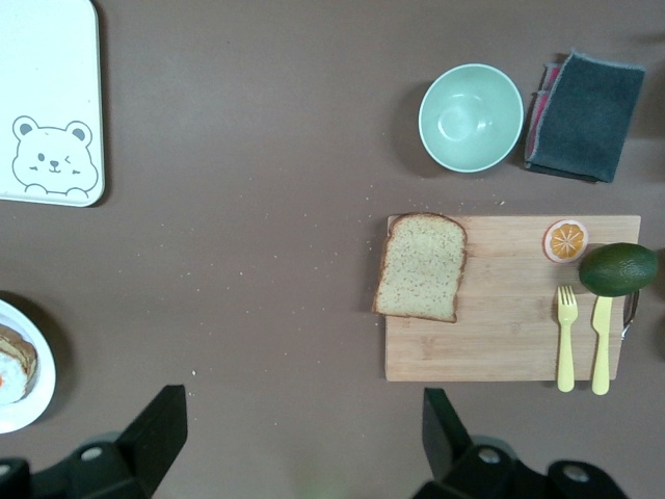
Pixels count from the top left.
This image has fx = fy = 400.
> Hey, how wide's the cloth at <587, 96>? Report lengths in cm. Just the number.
11.7
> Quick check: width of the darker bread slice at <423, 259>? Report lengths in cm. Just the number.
10.7
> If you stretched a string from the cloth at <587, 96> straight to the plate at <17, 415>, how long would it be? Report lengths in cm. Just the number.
89.8
